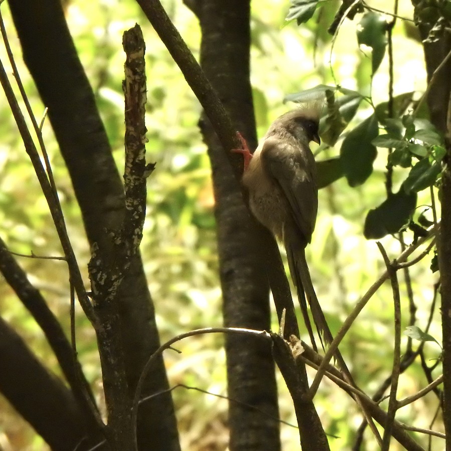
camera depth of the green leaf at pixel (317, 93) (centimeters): 100
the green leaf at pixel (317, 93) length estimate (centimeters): 7
